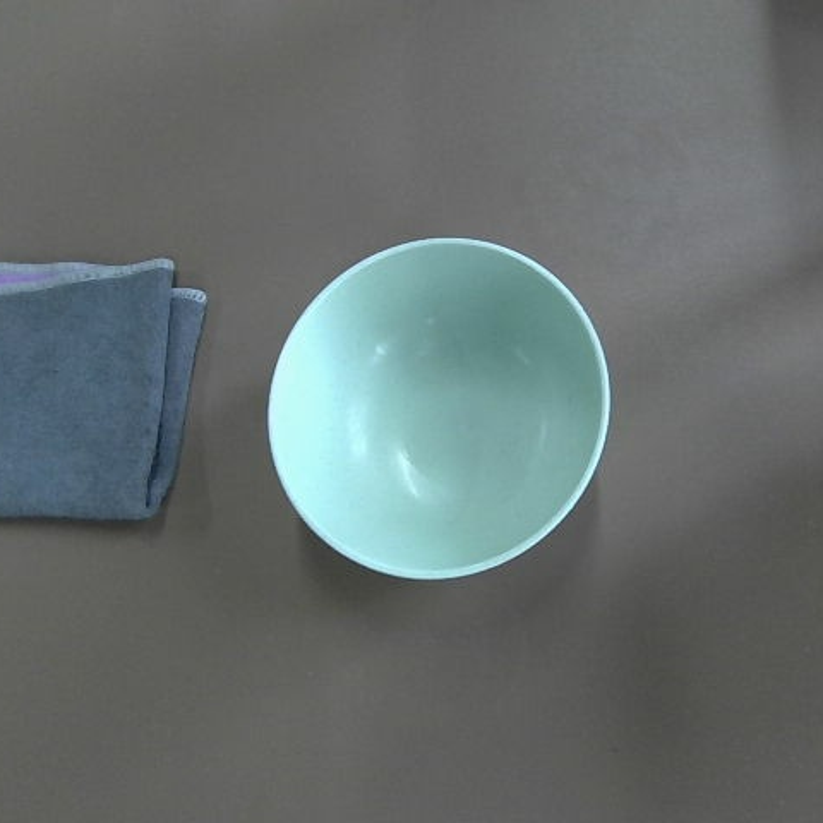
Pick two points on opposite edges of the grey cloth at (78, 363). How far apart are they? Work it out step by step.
True size ≈ 12.9 cm
Edge pixels: (78, 263), (78, 518)
Size in pixels = 518 − 263 = 255 px
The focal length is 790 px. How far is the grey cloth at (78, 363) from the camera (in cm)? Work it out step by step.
Depth = focal length × true size ÷ size in pixels = 790 × 12.9 ÷ 255 = 40.0 cm
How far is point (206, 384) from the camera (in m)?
0.385
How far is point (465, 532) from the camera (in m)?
0.325
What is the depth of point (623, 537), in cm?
34.0
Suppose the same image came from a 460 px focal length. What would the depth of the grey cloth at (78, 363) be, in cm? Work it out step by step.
Depth = focal length × true size ÷ size in pixels = 460 × 12.9 ÷ 255 = 23.3 cm
